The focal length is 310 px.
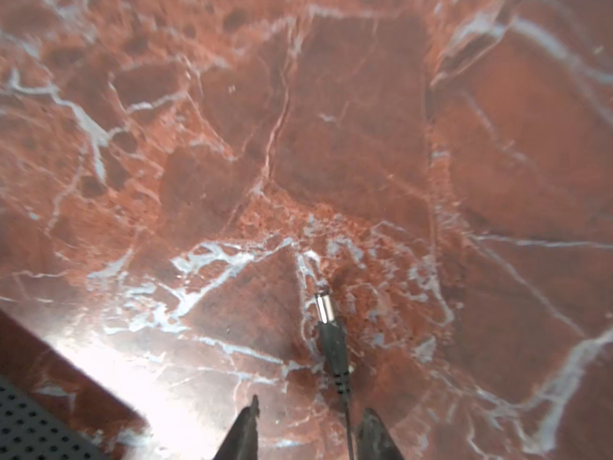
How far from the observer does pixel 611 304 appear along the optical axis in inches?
4.23

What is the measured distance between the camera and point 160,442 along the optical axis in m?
0.117

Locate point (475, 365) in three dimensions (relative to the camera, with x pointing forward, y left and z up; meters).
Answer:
(0.110, -0.060, -0.045)

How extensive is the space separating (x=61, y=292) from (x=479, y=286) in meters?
0.154

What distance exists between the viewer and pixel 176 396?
116 mm

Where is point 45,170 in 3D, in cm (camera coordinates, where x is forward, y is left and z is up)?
(12.0, 9.9, 2.1)

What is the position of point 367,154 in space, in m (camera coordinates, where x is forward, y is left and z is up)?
(0.113, -0.021, 0.025)

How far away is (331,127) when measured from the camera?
0.113 meters

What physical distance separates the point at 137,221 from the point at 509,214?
133 mm

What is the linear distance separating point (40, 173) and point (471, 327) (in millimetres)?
167

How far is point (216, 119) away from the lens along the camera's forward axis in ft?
0.380

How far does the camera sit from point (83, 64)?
11.9 cm

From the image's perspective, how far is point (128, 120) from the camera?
4.63 inches

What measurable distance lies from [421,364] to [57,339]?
13.7 centimetres

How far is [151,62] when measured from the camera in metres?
0.117

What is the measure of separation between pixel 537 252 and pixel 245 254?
10.2 cm

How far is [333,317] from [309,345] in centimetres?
1.4

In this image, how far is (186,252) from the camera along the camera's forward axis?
11.6 cm
